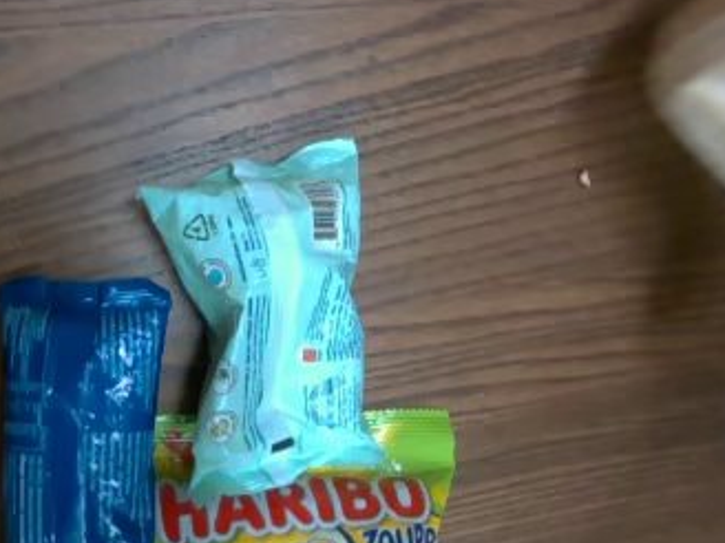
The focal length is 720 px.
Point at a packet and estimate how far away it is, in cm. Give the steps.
Location: (259, 228)
Edge pixels: (247, 161), (299, 473)
Span in pixels = sqrt((299 - 247)^2 + (473 - 161)^2) = 316 px
Physical span: about 11.9 cm
Depth = focal length * physical span / span in pixels = 720 * 11.9 / 316 = 27.1 cm
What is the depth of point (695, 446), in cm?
35.4
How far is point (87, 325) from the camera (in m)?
0.256
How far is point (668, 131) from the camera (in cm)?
32.3
